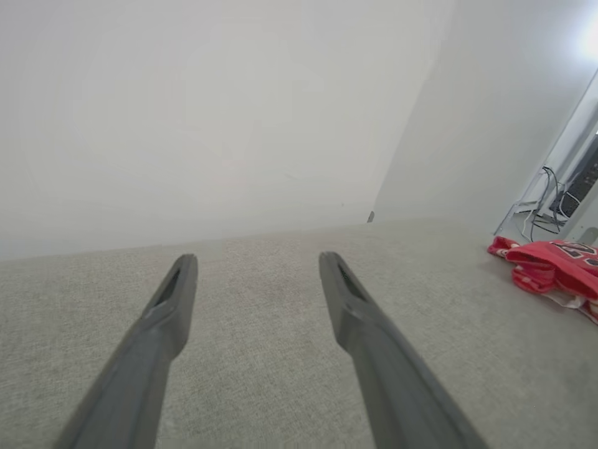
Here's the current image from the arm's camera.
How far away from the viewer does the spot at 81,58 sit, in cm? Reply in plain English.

The spot at 81,58 is at a depth of 28.6 centimetres.

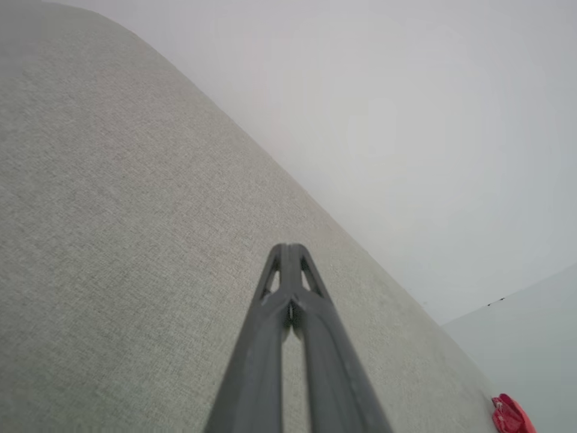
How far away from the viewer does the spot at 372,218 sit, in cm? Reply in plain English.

The spot at 372,218 is at a depth of 70.6 centimetres.

